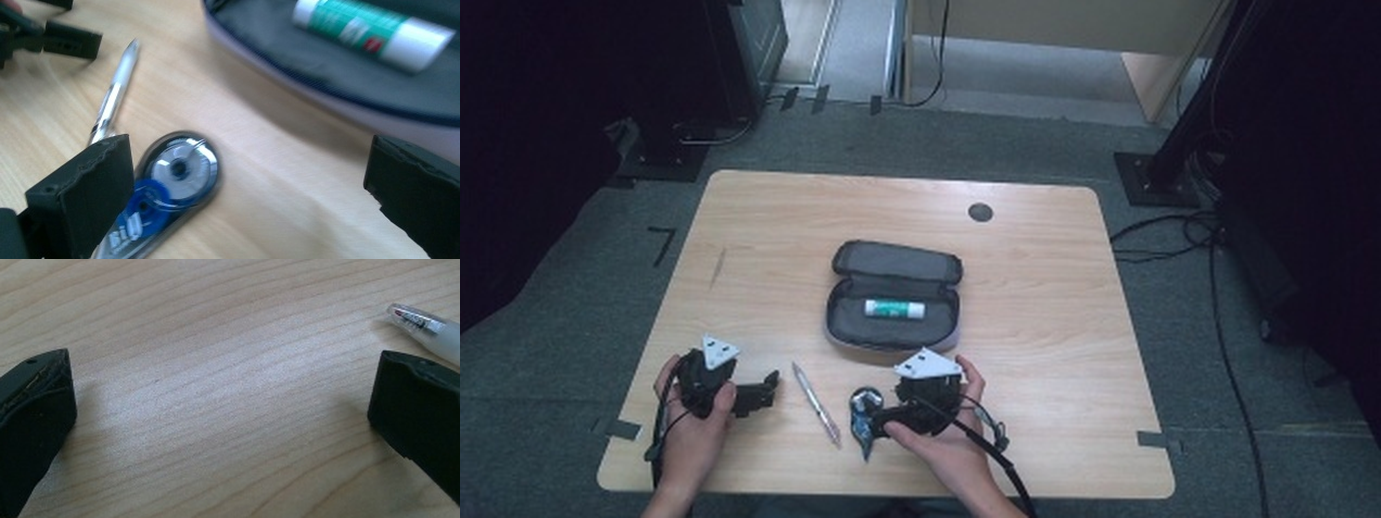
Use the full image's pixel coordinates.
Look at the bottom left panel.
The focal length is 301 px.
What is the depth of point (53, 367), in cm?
7.6
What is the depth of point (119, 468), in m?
0.089
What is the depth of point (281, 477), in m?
0.088
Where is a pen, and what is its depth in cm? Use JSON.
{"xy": [443, 335], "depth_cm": 9.6}
